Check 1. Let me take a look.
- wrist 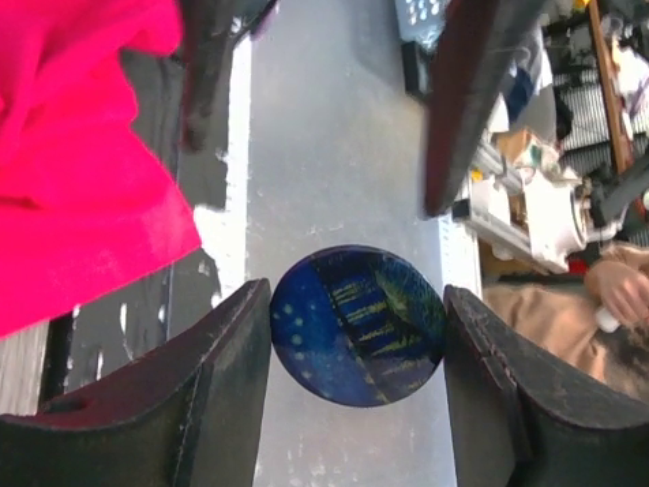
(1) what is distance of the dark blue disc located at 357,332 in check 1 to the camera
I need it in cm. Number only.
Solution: 13.0
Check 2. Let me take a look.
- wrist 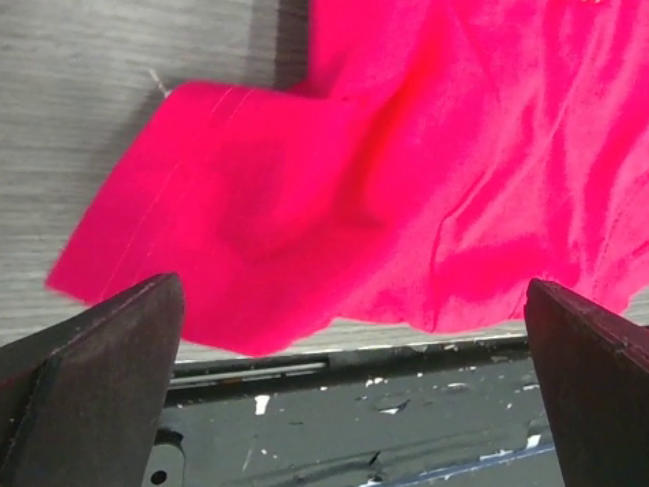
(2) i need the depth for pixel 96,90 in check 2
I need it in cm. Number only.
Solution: 19.6
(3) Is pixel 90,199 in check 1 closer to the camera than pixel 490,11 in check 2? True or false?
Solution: False
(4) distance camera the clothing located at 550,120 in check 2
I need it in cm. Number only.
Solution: 26.7
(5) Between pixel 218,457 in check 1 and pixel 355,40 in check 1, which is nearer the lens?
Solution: pixel 218,457 in check 1
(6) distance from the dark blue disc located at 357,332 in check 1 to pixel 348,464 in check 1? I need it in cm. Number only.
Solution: 39.8
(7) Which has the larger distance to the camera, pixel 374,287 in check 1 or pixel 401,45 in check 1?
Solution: pixel 401,45 in check 1
